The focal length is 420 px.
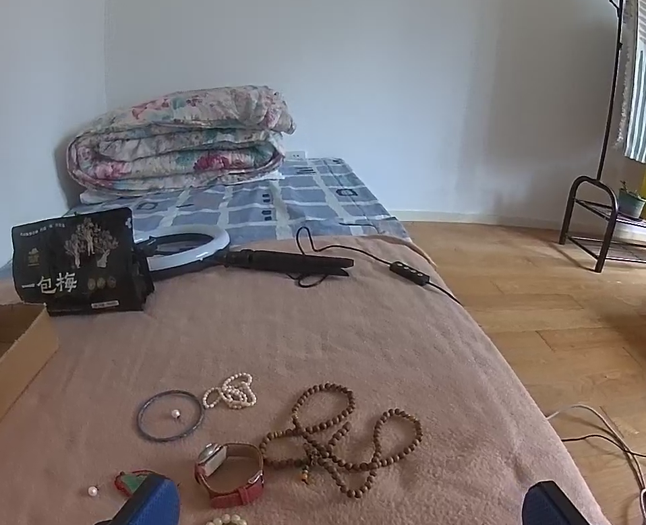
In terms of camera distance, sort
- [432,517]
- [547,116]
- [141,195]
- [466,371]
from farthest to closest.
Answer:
[547,116], [141,195], [466,371], [432,517]

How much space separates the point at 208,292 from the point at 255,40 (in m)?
1.384

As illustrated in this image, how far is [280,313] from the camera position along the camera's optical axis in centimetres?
55.6

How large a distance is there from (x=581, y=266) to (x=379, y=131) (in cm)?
107.8

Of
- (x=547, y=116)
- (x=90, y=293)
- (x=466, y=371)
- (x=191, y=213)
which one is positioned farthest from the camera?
(x=547, y=116)

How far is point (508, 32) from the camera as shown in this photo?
1628 millimetres

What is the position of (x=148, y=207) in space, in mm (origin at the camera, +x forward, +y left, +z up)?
(1125, 501, 177)

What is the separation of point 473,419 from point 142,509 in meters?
0.361

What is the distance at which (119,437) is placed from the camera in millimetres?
345

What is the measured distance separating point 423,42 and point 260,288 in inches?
61.00

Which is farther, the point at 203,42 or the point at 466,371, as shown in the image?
the point at 203,42

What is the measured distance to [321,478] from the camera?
1.019 feet

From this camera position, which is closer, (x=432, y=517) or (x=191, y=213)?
(x=432, y=517)

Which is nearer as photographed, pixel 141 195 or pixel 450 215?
pixel 141 195

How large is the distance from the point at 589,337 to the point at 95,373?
1285 mm

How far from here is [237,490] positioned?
280 mm

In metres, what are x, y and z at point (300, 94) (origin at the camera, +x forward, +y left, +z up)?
(1.690, 0.102, 0.731)

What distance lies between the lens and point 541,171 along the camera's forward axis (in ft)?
6.330

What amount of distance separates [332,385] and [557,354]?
88.3 centimetres

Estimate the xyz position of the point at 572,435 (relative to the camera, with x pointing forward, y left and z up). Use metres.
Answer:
(0.731, -0.549, -0.353)

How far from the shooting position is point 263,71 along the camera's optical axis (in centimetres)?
163.0

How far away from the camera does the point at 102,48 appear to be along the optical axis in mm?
1434

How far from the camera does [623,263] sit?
5.556ft
